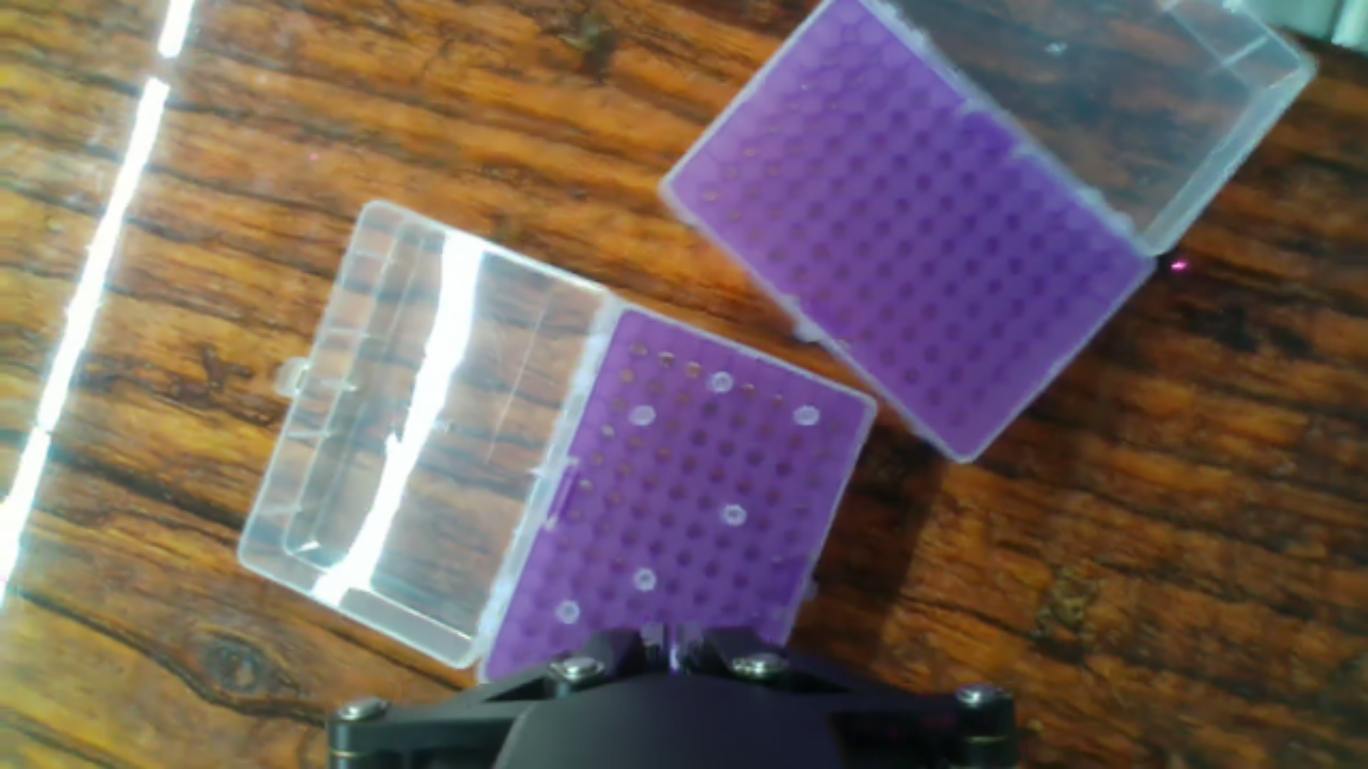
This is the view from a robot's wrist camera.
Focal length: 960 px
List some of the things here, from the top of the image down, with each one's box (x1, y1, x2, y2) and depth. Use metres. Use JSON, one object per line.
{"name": "purple pipette tip box", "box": [663, 0, 1154, 461], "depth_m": 0.282}
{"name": "purple pipette tip box", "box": [239, 203, 876, 677], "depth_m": 0.329}

